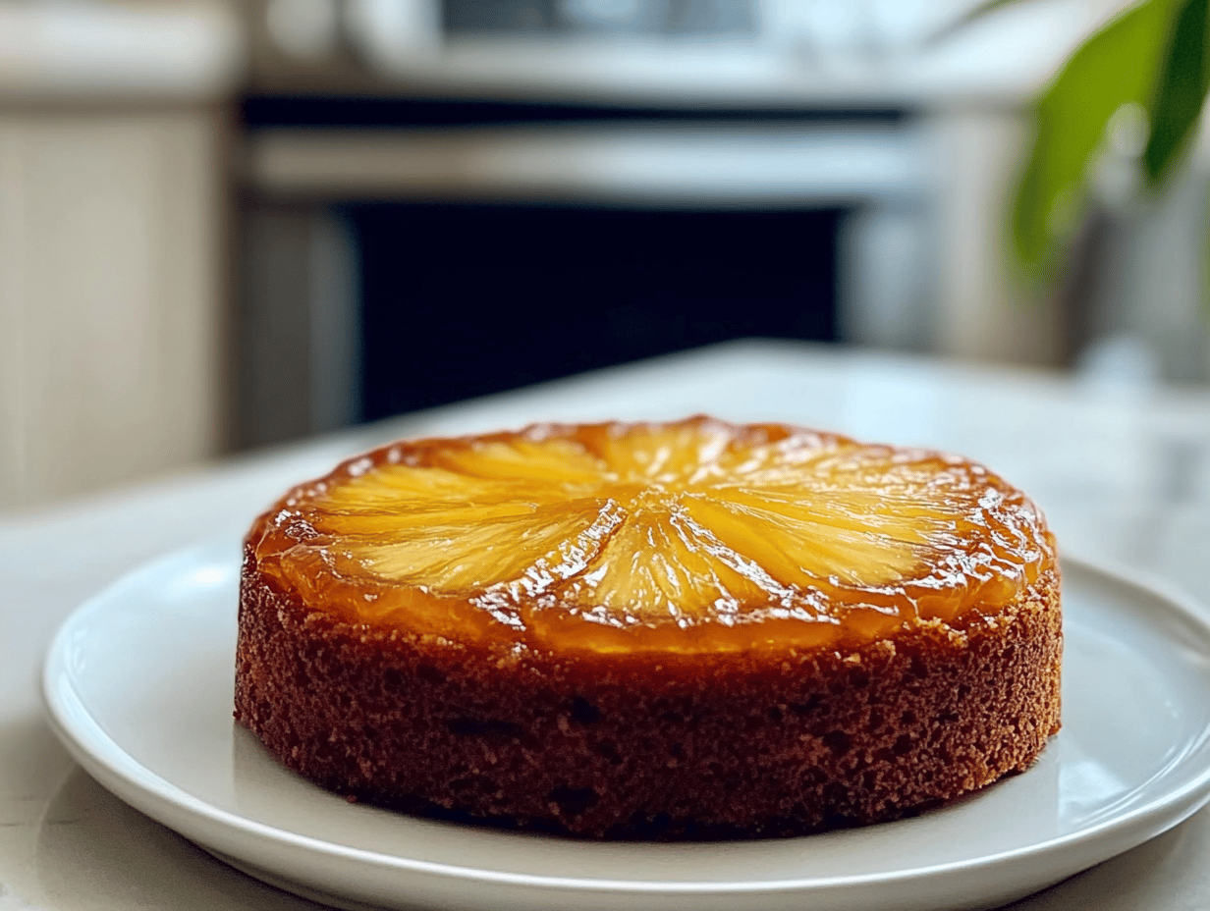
Measured along its longest side, the round cake near (652, 629) is about 20.0 centimeters.
As far as I can tell, the round cake near (652, 629) is 52.1 centimeters from the camera.
